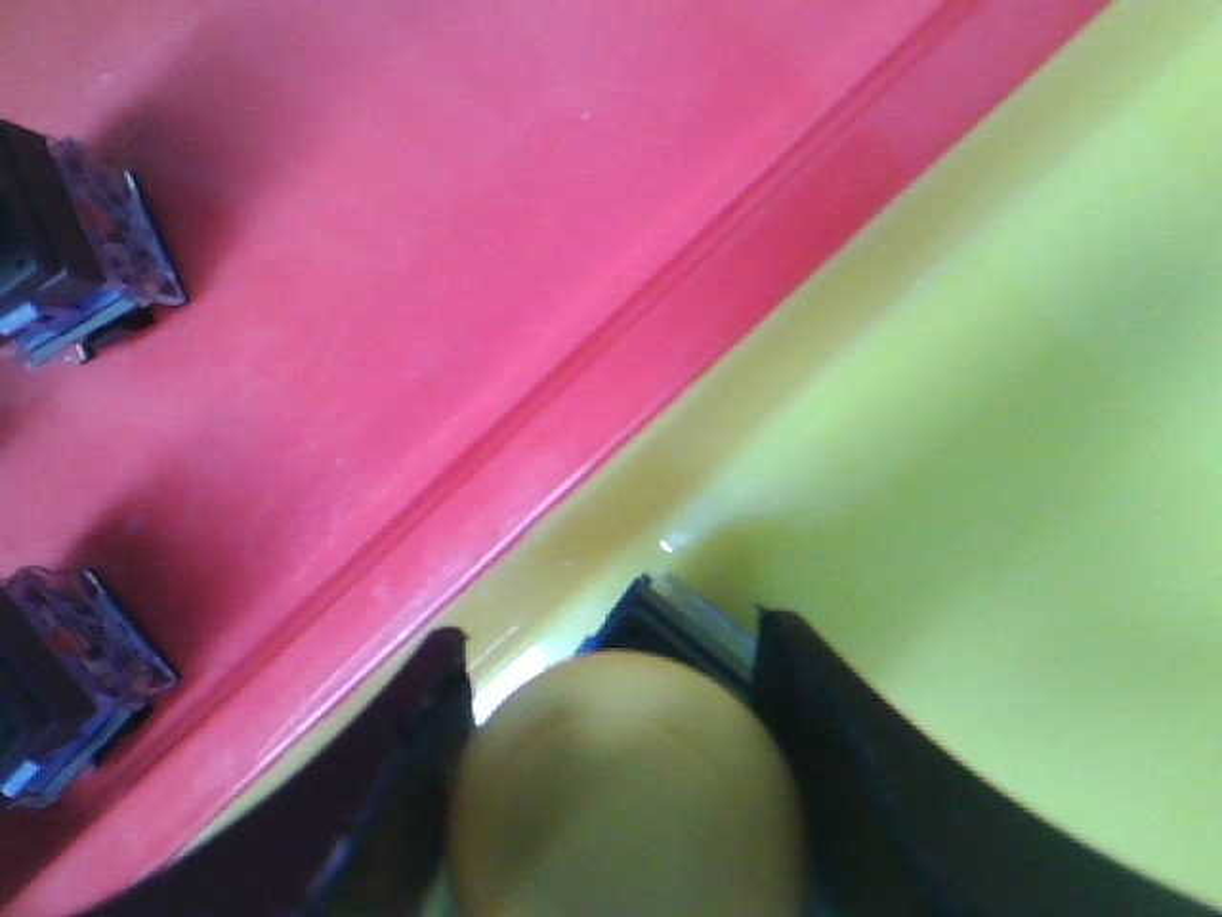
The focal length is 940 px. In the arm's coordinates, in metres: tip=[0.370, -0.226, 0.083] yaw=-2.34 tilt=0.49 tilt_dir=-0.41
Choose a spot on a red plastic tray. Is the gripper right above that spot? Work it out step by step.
Red plastic tray: pixel (468, 230)
Where the gripper would land: (629, 694)
Offset right in the image ≈ -0.043 m
Offset up in the image ≈ 0.081 m
Image right, in the arm's axes = (cos(yaw), sin(yaw)) = (cos(-2.34), sin(-2.34)) = (-0.696, -0.718)
Image up, in the arm's axes = (-sin(yaw), cos(yaw)) = (0.718, -0.696)
Move = offset right × image right + offset up × image up = -0.043 × (-0.696, -0.718) + 0.081 × (0.718, -0.696) = (0.088, -0.026) m
New position = tip + move = (0.370, -0.226) + (0.088, -0.026) = (0.458, -0.252) m
Length of the move = √(0.088² + (-0.026)²) = 0.092 m
Lined up (within 0.02 m)? 0.092 ≥ 0.02, so no
